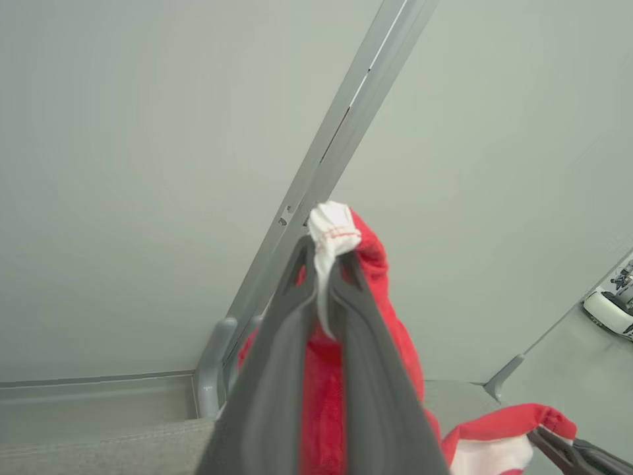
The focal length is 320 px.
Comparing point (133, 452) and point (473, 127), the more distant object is point (473, 127).
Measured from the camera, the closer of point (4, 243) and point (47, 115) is point (47, 115).
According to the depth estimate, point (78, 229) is 41 cm from the camera.
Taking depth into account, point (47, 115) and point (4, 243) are 18 cm apart.
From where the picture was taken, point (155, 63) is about 34 cm away.
